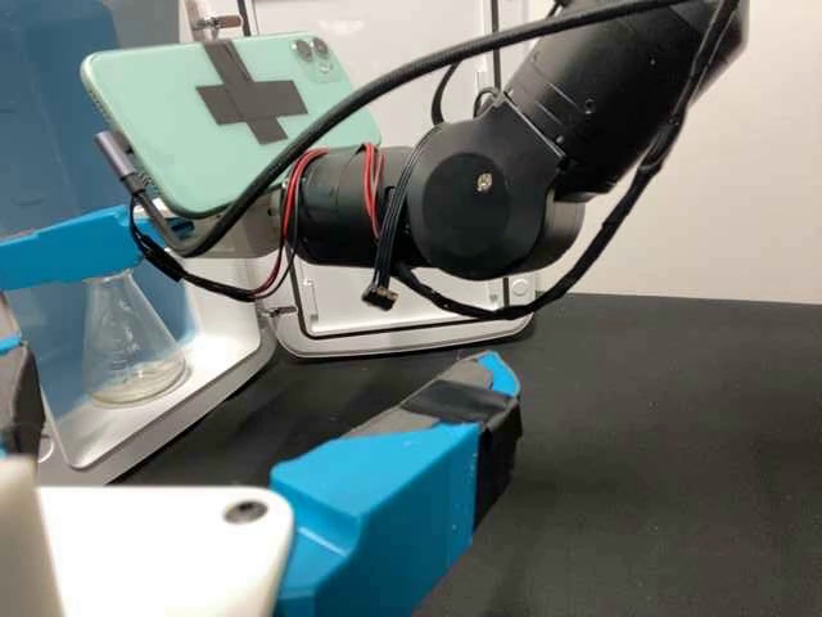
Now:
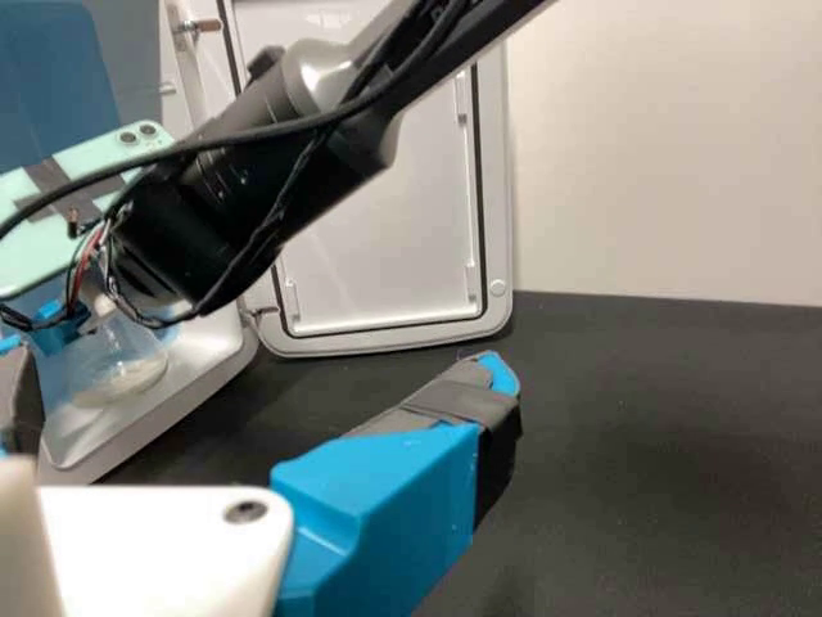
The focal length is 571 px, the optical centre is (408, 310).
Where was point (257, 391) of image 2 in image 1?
[275, 392]
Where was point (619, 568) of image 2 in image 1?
[656, 578]
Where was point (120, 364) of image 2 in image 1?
[138, 364]
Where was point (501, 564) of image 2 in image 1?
[530, 573]
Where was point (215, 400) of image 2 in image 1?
[232, 401]
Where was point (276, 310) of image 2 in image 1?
[294, 310]
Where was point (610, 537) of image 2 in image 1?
[645, 546]
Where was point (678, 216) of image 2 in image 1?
[707, 214]
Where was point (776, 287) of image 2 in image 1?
[809, 287]
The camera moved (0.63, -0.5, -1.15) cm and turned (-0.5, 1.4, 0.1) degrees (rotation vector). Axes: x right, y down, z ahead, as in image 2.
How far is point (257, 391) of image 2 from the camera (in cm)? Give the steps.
Same point in image 1: (275, 392)
Lens distortion: small
Corrected for the turn = (275, 392) rotated by (0.5, -1.4, -0.1) degrees = (261, 388)
Disparity in x = 261 - 257 = 4 px, too small to triangulate
Estimated depth ~ 54.9 cm
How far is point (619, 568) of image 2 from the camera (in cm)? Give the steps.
Same point in image 1: (656, 578)
Lens distortion: small
Corrected for the turn = (656, 578) rotated by (0.5, -1.4, -0.1) degrees = (639, 569)
Disparity in x = 639 - 619 = 20 px
Pixels from centre = 639 - 408 = 231 px
Depth = (focal length * move right - pixels from centre * move ahead) / disparity = (571 * 0.63 - 231 * (-1.15)) / 20 = (359.73 - (-265.65)) / 20 = 625.38 / 20 = 31.3 cm
